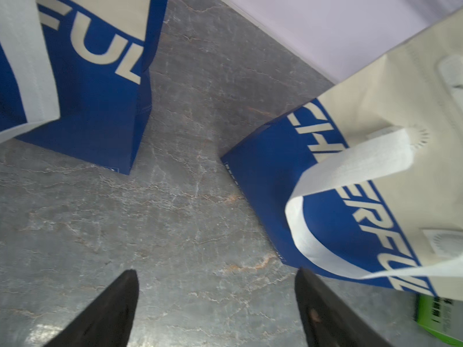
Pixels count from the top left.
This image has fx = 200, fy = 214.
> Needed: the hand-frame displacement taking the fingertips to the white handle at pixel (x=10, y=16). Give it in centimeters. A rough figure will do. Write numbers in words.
left nine centimetres, up eleven centimetres, forward four centimetres
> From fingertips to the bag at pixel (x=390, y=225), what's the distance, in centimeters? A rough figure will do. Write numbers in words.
seventeen centimetres
